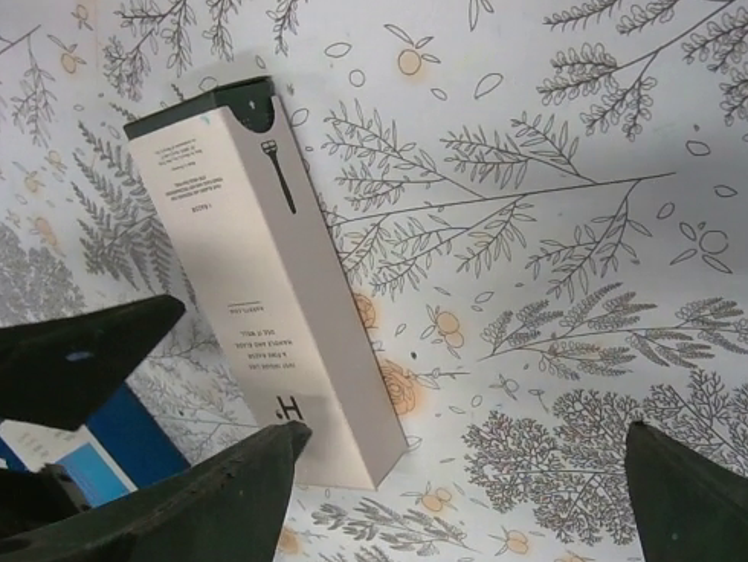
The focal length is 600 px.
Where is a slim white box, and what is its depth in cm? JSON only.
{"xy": [217, 159], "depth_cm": 21.2}
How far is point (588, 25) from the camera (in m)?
0.173
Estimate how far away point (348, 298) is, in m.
0.262
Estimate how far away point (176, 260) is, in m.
0.302
